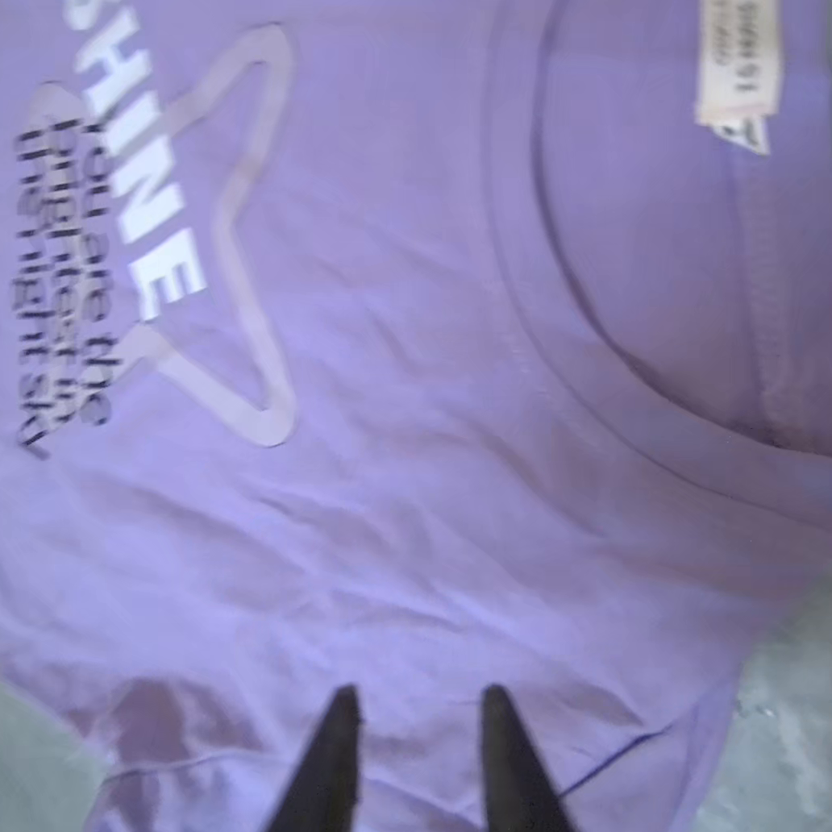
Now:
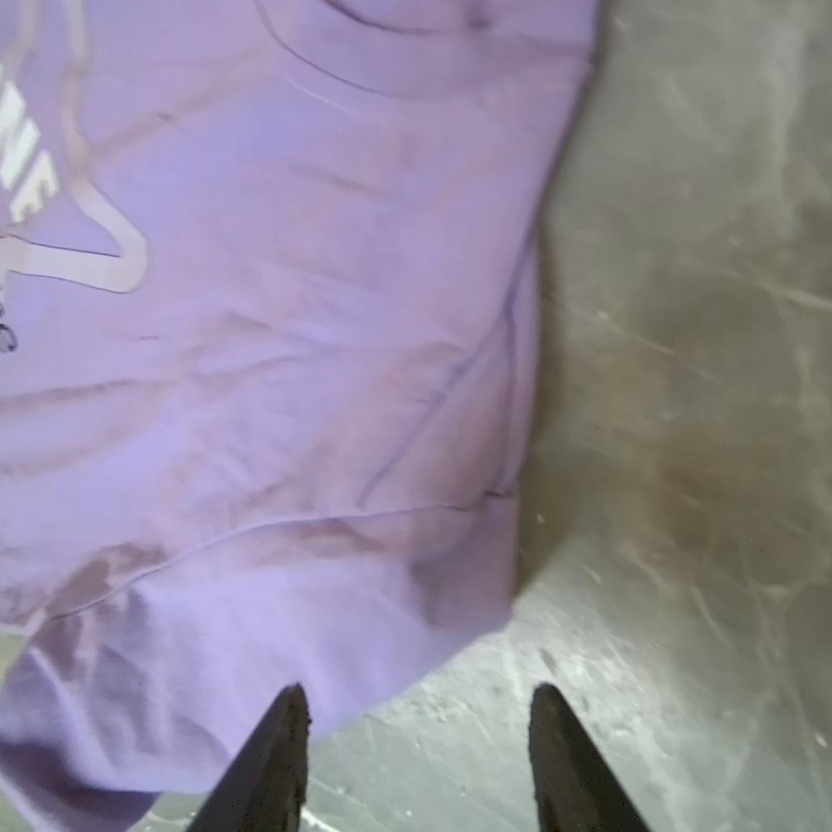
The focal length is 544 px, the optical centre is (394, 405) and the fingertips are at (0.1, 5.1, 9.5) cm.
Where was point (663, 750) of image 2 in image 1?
[805, 734]
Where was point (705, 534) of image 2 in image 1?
out of view
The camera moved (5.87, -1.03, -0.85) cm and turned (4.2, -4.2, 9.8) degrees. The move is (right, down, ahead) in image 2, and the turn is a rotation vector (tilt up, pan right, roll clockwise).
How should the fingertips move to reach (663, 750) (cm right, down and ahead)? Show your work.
Same point in image 1: (805, 734)
Lens distortion: small
With the camera's turn undone = (805, 734) rotated by (-4.2, 4.2, -9.8) degrees = (954, 727)
Shift in x = 954 − 663 = 291 px
Pixels from centre = 954 − 394 = 560 px
Depth = (focal length × move right − pixels from centre × move ahead) ÷ shift = (544 × 5.87 − 560 × (-0.85)) ÷ 291 = (3193.28 − (-476)) ÷ 291 = 3669.28 ÷ 291 = 12.6 cm
Right of the camera ≈ 6.2 cm
Down from the camera ≈ 7.5 cm
From the fingertips = (right, down, depth) − fingertips = (6.2, 7.5, 12.6) − (0.1, 5.1, 9.5) = (6.1, 2.4, 3.1) cm
Would closing now pinch that exact spot? no
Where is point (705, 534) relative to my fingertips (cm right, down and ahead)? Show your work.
Same point in image 1: out of view, so can't triangulate
Depth by eye ≈ 12.2 cm
Right of the camera ≈ 7.0 cm
Down from the camera ≈ 2.7 cm
From the fingertips = (right, down, depth) − fingertips = (7.0, 2.7, 12.2) − (0.1, 5.1, 9.5) = (6.9, -2.4, 2.7) cm
Would closing now pinch that exact spot? no
